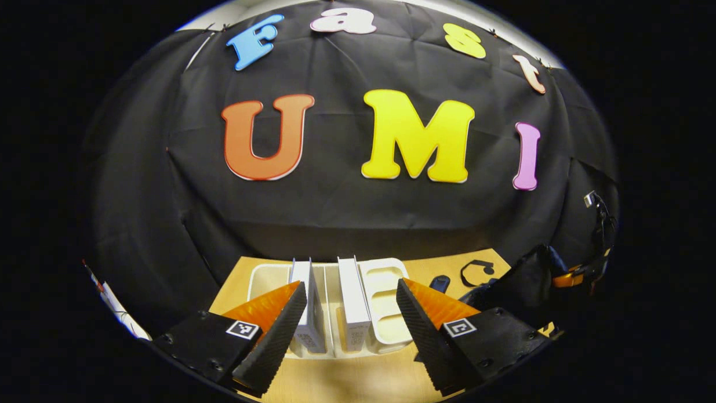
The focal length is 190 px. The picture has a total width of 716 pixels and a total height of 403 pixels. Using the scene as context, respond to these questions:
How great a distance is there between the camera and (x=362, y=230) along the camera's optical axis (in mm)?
560

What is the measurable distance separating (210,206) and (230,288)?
1.008 ft

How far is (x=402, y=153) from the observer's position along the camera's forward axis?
479mm

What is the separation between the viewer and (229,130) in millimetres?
400

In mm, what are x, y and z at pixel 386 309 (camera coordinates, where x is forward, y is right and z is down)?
(261, 51, 210)

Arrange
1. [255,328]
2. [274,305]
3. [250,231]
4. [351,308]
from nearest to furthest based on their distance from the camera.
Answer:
[255,328], [274,305], [351,308], [250,231]

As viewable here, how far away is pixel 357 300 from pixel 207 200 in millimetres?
573

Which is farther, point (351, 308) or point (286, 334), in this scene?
point (351, 308)

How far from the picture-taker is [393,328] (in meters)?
0.229

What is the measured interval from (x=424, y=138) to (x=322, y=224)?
1.355ft

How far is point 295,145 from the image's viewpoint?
45.4 centimetres

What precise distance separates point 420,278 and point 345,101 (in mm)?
657

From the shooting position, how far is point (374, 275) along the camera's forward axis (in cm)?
33.0

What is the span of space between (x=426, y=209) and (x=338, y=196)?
0.912ft

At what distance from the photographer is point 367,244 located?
22.92 inches

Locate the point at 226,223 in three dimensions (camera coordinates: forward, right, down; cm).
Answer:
(50.3, -44.6, 8.2)

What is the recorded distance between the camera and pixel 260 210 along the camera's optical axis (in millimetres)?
504

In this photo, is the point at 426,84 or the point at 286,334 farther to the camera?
the point at 426,84

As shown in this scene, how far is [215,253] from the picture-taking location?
0.523 meters

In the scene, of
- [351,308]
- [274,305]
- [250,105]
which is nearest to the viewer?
[274,305]

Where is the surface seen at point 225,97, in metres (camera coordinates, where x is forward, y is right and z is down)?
(0.365, -0.405, -0.372)

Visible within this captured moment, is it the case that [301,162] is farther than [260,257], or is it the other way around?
[260,257]

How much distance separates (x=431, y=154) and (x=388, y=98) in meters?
0.216
